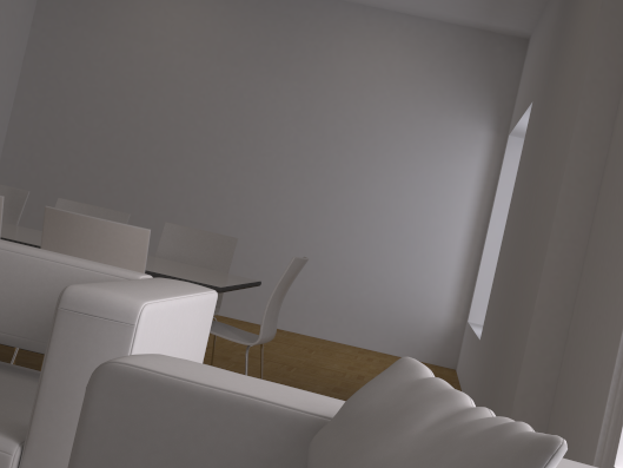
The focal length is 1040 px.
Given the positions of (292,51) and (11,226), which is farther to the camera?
(292,51)

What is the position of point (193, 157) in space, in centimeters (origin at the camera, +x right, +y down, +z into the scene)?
(-123, -81, 1107)

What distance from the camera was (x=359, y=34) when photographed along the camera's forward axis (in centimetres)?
1090

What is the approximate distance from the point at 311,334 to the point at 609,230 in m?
6.67

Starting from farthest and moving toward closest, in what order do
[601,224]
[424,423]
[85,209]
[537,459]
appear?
[85,209] > [601,224] > [424,423] > [537,459]

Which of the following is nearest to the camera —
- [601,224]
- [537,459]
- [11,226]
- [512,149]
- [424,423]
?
[537,459]

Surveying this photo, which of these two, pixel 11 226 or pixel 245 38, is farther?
pixel 245 38

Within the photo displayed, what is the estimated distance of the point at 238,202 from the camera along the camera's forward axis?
36.1 feet

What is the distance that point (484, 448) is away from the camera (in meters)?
1.07

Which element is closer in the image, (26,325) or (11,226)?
(26,325)

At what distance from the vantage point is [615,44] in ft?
16.3

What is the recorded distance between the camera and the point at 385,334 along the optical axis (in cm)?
1081

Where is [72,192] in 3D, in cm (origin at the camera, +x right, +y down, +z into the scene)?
(-252, -44, 1120)

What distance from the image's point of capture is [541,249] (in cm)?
526

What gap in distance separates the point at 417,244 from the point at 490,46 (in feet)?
7.20

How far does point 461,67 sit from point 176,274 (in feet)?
20.9

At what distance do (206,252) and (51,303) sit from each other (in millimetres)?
3707

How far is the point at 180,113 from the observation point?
36.4ft

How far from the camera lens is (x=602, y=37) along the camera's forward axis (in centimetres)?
498

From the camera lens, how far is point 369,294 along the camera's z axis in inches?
426

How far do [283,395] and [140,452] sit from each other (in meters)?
0.21

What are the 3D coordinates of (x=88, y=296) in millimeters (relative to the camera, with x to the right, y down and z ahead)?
(-462, 130, 2206)

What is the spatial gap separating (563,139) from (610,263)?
1270 mm
